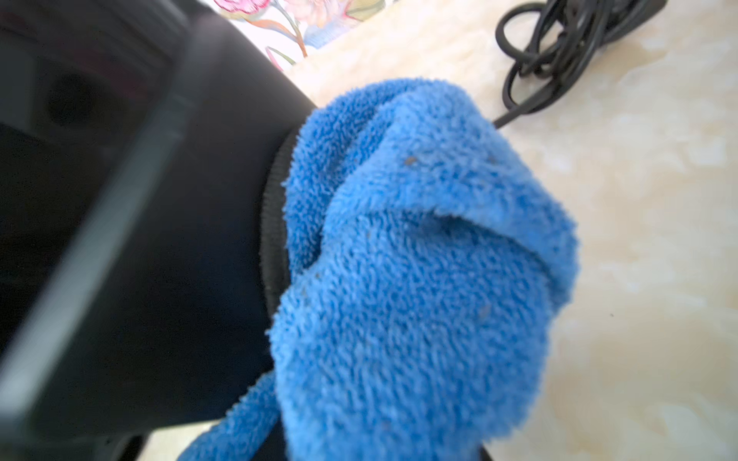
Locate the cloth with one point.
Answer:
[419,258]

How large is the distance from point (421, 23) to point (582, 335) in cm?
32.5

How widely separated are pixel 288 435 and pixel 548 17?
0.899 ft

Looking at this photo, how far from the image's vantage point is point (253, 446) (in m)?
0.062

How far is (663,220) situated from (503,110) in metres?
0.117

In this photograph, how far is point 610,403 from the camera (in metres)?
0.127

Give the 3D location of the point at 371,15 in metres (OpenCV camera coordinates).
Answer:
(0.017, -0.280, 0.378)

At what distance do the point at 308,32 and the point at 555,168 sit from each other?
46.3cm

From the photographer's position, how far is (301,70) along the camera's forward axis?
17.78 inches

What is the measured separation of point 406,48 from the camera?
11.99 inches

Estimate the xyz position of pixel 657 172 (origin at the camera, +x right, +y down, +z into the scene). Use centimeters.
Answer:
(16.6, -2.5, 14.4)

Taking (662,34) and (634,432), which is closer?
(634,432)

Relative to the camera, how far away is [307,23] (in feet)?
1.477

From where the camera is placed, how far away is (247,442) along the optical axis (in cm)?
6.2

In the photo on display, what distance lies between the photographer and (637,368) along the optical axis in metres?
0.125

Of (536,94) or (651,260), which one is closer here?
(651,260)

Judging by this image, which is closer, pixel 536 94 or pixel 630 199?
pixel 630 199

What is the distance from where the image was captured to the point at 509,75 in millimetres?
201
